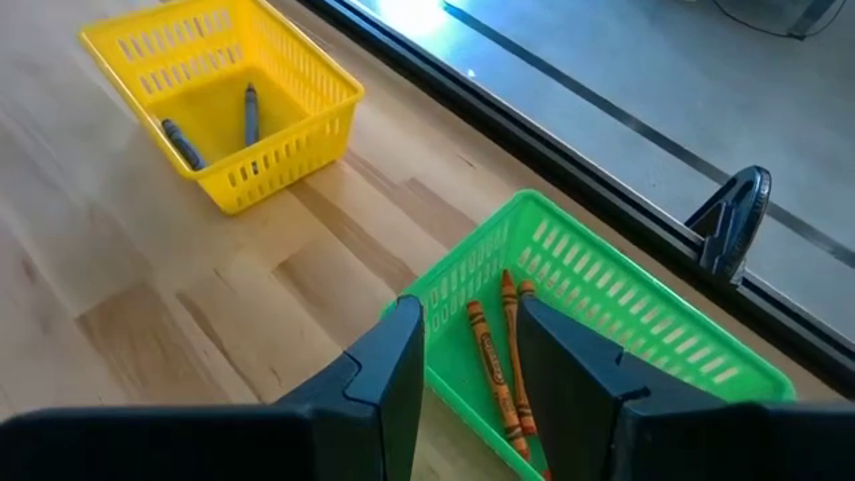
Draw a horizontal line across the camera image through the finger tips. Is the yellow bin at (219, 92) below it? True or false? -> False
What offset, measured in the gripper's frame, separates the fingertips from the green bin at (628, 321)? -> Right by 91 mm, down by 65 mm, forward by 104 mm
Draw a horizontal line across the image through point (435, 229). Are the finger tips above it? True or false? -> False
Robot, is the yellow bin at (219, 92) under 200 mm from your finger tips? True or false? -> False
